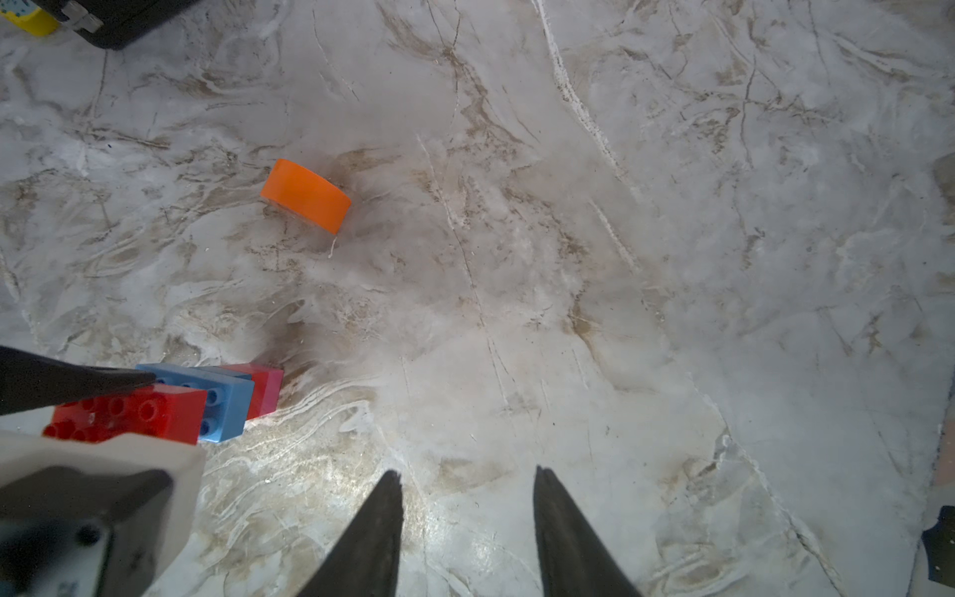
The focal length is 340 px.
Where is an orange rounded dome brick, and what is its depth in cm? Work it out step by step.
Pixel: (296, 187)
Edges: (298, 213), (318, 175)
Apparent size = sqrt((318 - 298)**2 + (213 - 175)**2) = 43 px
Physical size ~ 3.2 cm
Depth = focal length * physical size / apparent size = 340 * 3.2 / 43 = 25.3 cm
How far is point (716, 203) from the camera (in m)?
0.279
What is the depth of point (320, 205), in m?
0.265
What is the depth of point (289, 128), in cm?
30.2
